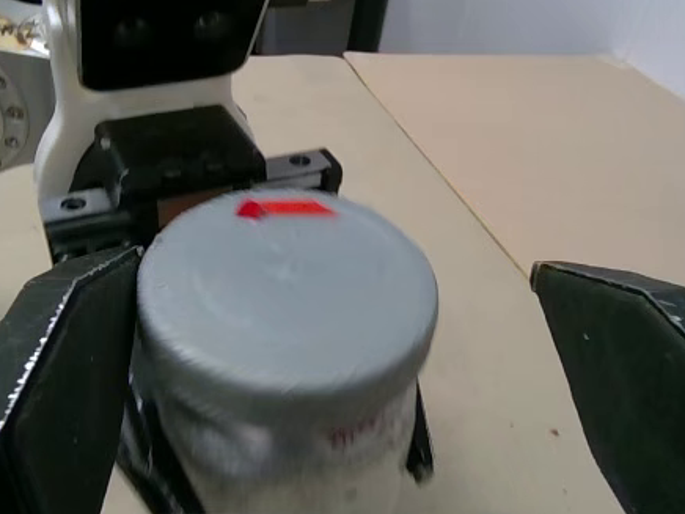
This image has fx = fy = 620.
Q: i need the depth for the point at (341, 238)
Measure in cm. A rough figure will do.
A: 11 centimetres
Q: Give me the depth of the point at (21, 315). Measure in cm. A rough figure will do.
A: 7 centimetres
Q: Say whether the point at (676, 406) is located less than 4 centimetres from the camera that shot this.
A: no
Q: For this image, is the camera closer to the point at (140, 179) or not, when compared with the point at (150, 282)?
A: no
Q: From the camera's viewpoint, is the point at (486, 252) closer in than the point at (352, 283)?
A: no
